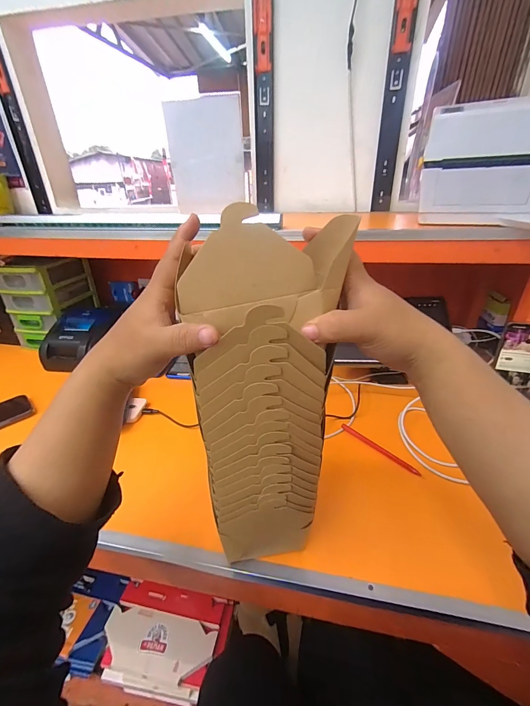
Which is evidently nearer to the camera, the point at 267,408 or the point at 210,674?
the point at 267,408

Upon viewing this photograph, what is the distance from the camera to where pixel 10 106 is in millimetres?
823

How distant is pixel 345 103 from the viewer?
68.3 centimetres

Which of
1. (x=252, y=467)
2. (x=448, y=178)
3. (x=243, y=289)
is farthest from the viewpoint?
(x=448, y=178)

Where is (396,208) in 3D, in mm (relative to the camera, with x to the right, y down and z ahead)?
(324, -354, 764)

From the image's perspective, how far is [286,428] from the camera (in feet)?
0.804

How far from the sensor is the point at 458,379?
0.730 feet

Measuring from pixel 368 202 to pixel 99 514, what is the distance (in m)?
0.812

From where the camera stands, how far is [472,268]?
0.743 metres

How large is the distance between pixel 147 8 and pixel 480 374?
109.9 cm

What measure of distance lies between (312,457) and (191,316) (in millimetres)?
157

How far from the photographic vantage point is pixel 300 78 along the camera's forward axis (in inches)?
26.58

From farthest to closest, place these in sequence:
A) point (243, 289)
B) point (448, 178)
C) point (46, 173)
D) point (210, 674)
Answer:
1. point (46, 173)
2. point (210, 674)
3. point (448, 178)
4. point (243, 289)

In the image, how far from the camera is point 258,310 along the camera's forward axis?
0.650ft

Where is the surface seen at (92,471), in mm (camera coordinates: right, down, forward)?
(-133, 92, 240)

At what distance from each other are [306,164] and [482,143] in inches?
15.78

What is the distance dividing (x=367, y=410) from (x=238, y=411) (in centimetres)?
42.3

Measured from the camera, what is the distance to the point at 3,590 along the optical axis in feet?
0.655

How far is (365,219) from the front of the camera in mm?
789

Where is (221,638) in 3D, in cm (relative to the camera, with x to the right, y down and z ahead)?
(-11.0, 72.6, 79.0)

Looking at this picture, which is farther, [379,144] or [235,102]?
[379,144]

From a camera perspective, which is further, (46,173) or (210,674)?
(46,173)

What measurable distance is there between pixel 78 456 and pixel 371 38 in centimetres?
87.6
